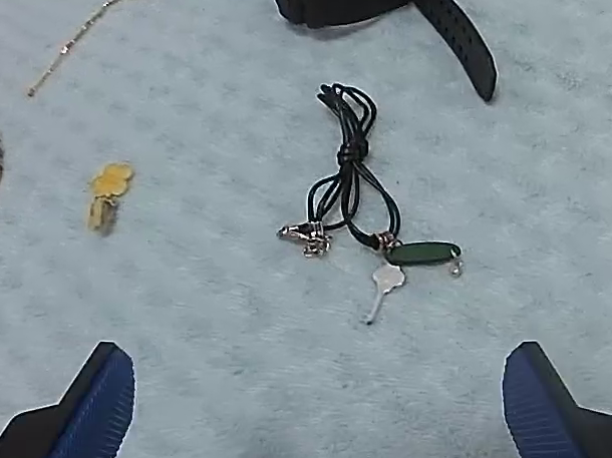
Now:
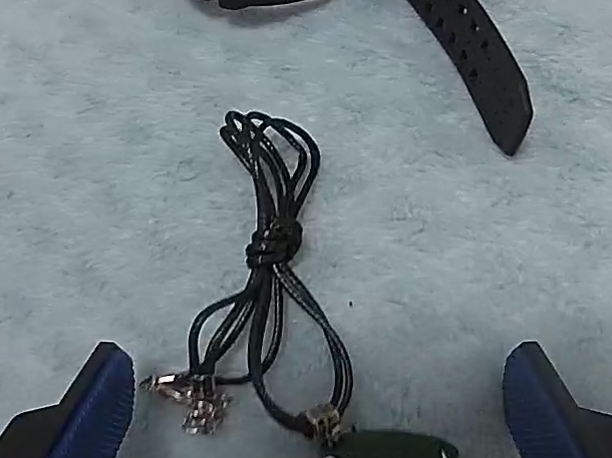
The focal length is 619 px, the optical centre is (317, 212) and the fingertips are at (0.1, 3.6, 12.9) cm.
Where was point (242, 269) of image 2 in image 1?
[335, 165]
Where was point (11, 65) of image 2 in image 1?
[166, 69]
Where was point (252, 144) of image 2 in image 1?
[336, 102]
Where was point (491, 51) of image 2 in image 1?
[474, 43]
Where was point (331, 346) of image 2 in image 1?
[387, 204]
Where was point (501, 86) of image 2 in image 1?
[479, 62]
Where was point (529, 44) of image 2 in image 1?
[501, 39]
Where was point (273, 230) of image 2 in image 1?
[352, 143]
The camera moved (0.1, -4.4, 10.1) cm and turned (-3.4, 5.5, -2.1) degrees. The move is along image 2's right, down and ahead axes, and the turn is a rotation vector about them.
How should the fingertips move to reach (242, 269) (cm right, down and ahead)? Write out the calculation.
In image 1: (335, 165)
Lens distortion: small
Without the rotation = (335, 165) rotated by (3.4, -5.5, 2.1) degrees = (278, 127)
Disparity in y = 127 - 269 = -142 px
Pixels from centre = 127 - 212 = -85 px
Depth = (focal length * move down - pixels from centre * move ahead) / disparity = (619 * (-4.4) - (-85) * 10.1) / (-142) = (-2723.6 - (-858.5)) / (-142) = -1865.1 / (-142) = 13.1 cm
Right of the camera = (x - centre x) * depth / focal length = (242 - 317) * 13.1 / 619 = -1.6 cm
Down from the camera = (y - centre y) * depth / focal length = (269 - 212) * 13.1 / 619 = 1.2 cm
From the fingertips = (right, down, depth) - fingertips = (-1.6, 1.2, 13.1) - (0.1, 3.6, 12.9) = (-1.7, -2.4, 0.2) cm
Would the fingertips close on that exact spot? no
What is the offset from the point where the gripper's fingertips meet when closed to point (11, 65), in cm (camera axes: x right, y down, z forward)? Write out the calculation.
In image 1: (166, 69)
Lens distortion: too large to triangulate
Depth by eye: about 18.6 cm
Right of the camera: about -10.3 cm
Down from the camera: about -4.9 cm
From the fingertips = (right, down, depth) - fingertips = (-10.3, -4.9, 18.6) - (0.1, 3.6, 12.9) = (-10.4, -8.5, 5.7) cm
Would the fingertips close on that exact spot? no
